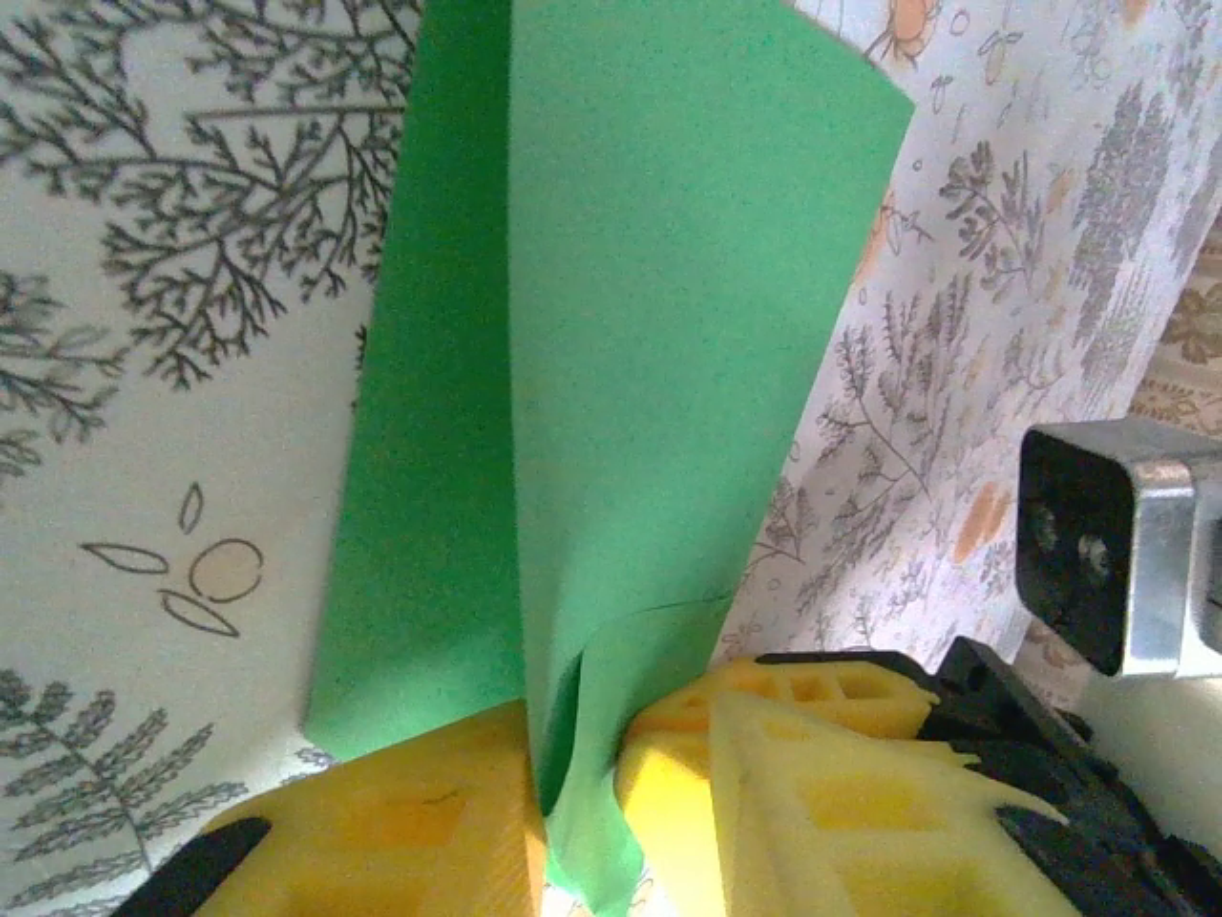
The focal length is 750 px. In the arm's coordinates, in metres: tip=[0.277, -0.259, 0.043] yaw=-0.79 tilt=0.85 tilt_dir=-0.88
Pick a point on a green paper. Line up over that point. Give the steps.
Green paper: pixel (422, 621)
Going straight down, the gripper lands at: (496, 638)
Offset right in the image ≈ -0.010 m
Offset up in the image ≈ 0.010 m
Image right, in the arm's axes = (cos(yaw), sin(yaw)) = (cos(-0.79), sin(-0.79)) = (0.704, -0.710)
Image up, in the arm's axes = (-sin(yaw), cos(yaw)) = (0.710, 0.704)
Move = offset right × image right + offset up × image up = -0.010 × (0.704, -0.710) + 0.010 × (0.710, 0.704) = (0.000, 0.014) m
Target = tip + move = (0.277, -0.259) + (0.000, 0.014) = (0.277, -0.245) m
Length of the move = √(0.000² + 0.014²) = 0.014 m
Lined up already (within 0.02 m)? 0.014 < 0.02, so yes
